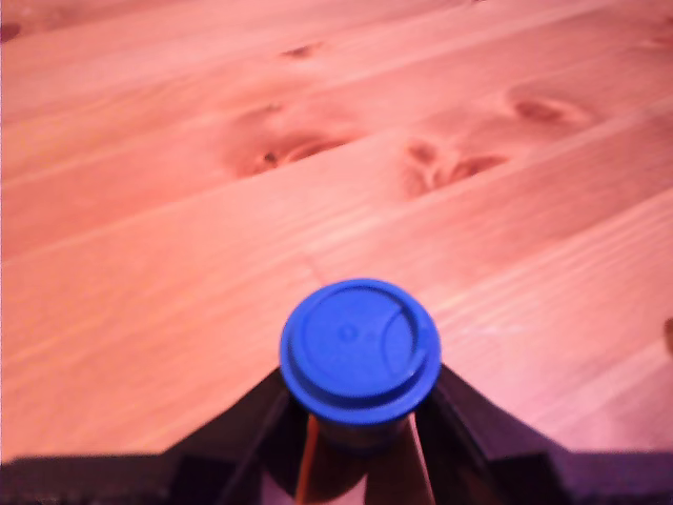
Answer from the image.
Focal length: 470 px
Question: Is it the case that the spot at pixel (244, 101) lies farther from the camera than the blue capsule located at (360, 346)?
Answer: yes

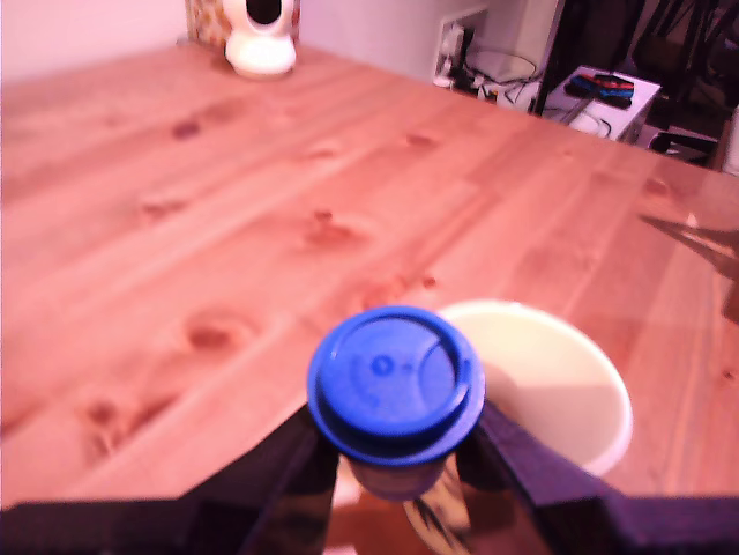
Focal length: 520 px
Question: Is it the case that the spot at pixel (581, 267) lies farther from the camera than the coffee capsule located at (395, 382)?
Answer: yes

